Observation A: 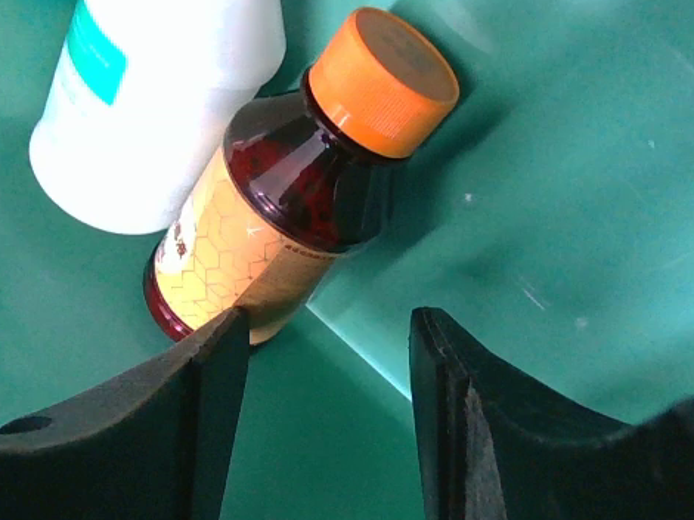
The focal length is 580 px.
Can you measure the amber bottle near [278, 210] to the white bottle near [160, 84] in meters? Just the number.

0.036

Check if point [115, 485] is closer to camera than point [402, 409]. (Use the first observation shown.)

Yes.

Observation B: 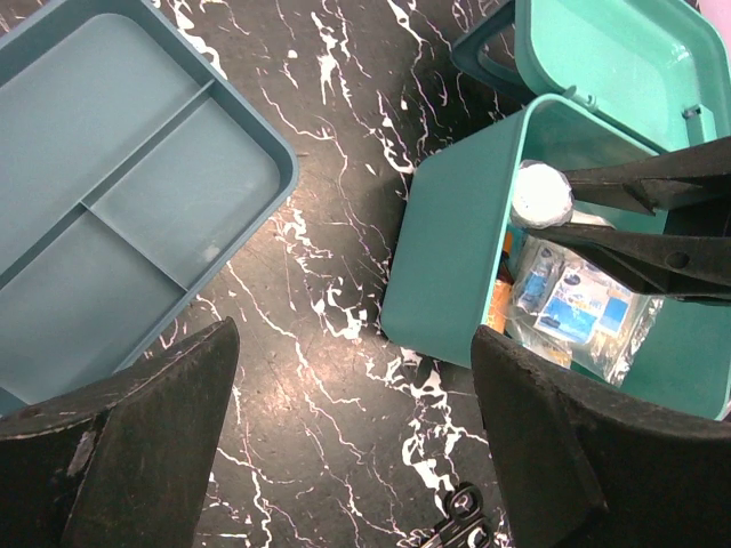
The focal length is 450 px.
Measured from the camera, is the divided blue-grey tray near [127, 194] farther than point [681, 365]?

No.

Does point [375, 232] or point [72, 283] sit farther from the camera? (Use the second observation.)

point [375, 232]

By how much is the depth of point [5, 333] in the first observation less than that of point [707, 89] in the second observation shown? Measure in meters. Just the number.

0.215

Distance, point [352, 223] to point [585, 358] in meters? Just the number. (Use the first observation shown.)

0.084

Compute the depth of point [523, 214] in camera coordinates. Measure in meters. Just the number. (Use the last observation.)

0.237

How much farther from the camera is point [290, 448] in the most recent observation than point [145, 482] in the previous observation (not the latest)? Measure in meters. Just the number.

0.233

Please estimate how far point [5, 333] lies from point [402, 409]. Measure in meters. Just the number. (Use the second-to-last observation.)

0.121

